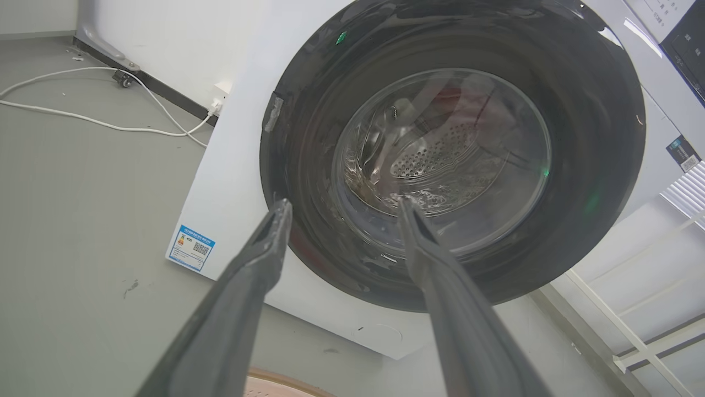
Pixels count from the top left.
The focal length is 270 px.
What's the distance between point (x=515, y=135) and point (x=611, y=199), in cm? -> 15cm
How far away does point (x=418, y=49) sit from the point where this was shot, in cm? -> 31cm
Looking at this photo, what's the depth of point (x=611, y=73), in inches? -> 11in
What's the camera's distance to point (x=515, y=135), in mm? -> 373mm
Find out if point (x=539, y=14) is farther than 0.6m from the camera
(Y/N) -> N
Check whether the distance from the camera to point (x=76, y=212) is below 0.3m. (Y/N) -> N
